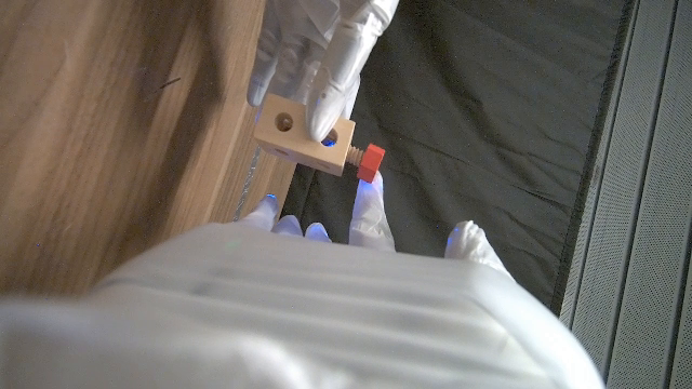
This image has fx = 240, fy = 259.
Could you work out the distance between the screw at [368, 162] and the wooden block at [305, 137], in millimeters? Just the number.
45

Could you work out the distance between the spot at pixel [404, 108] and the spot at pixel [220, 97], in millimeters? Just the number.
538

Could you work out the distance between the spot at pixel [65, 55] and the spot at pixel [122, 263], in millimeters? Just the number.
142

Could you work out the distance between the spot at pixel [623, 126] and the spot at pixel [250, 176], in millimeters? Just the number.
1756

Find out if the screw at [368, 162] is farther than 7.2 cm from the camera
yes

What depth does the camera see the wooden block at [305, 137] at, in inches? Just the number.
6.3

